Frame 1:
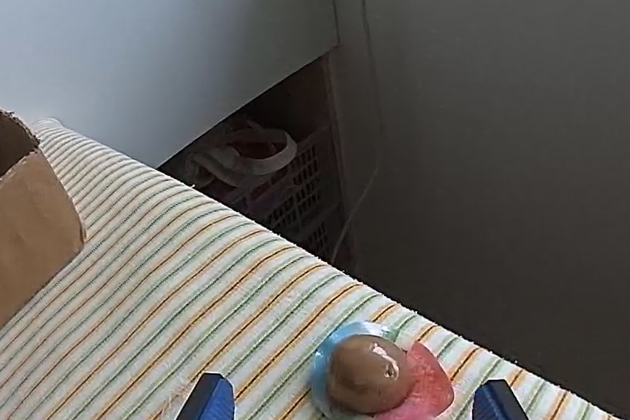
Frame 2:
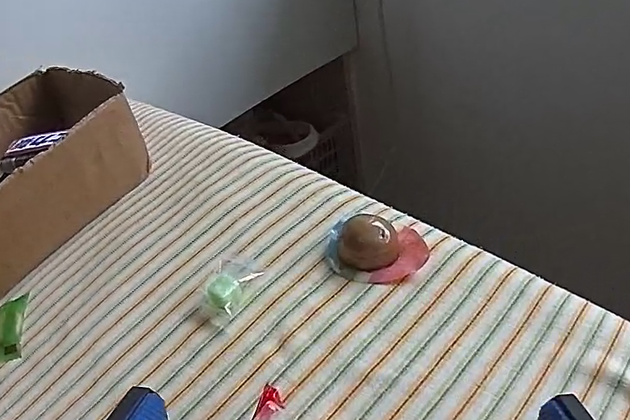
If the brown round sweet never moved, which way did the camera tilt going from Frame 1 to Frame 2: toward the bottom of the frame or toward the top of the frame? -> toward the bottom of the frame
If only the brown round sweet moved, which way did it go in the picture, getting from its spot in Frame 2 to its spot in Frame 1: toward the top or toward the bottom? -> toward the bottom
